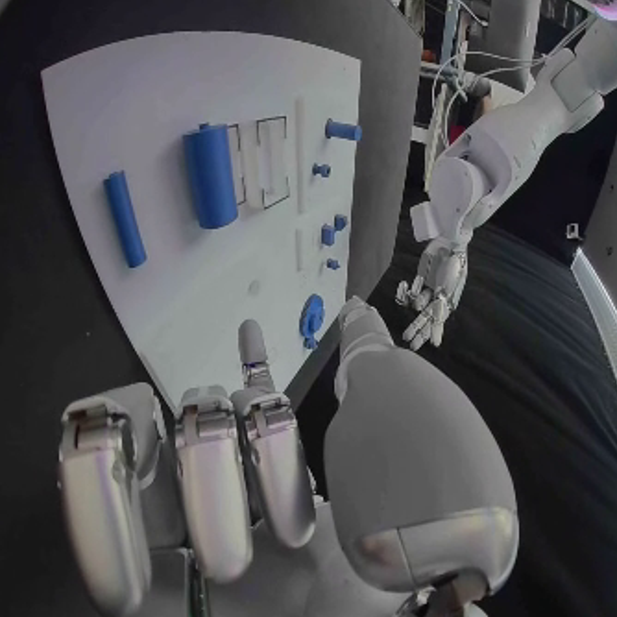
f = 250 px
Query: I need to know: is the cylinder near (x=207, y=174) over 12 inches from the camera?
[A] Yes
[B] No
Result: [B] No
Query: Give the depth of the point at (x=540, y=372) relative to the camera.
[A] 13.4 inches
[B] 22.2 inches
[C] 61.0 inches
[D] 36.8 inches
Result: [D] 36.8 inches
Query: hey which is further back, the point at (x=344, y=148) or the point at (x=331, y=120)
[A] the point at (x=344, y=148)
[B] the point at (x=331, y=120)
Result: [A] the point at (x=344, y=148)
Query: Work out which of the point at (x=518, y=361) and the point at (x=159, y=281) is closer to the camera.
[A] the point at (x=159, y=281)
[B] the point at (x=518, y=361)
Result: [A] the point at (x=159, y=281)
Query: Let me know the depth of the point at (x=198, y=215).
[A] 14.6 inches
[B] 30.4 inches
[C] 63.1 inches
[D] 7.0 inches
Result: [D] 7.0 inches
Query: Along the viewing direction, how far away is the point at (x=507, y=409)?
[A] 32.4 inches
[B] 58.6 inches
Result: [A] 32.4 inches
